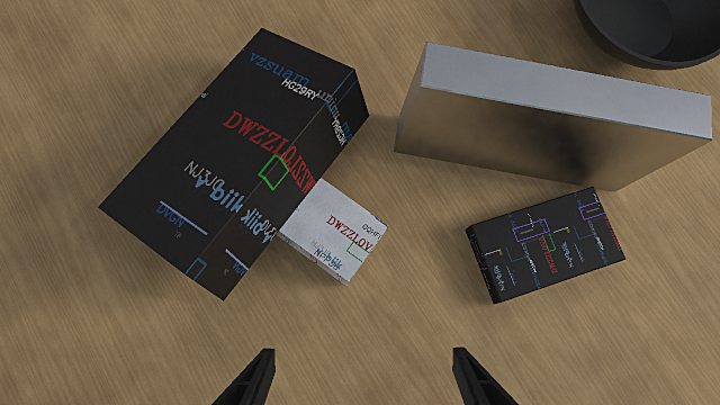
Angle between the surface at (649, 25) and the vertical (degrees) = 90
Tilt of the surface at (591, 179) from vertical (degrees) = 0
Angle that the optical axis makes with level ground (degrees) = 74
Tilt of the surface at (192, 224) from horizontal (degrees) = 20
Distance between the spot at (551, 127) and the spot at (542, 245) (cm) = 8.8
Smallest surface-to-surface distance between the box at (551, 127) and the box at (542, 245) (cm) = 0.4
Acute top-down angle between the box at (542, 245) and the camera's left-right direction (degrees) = 18
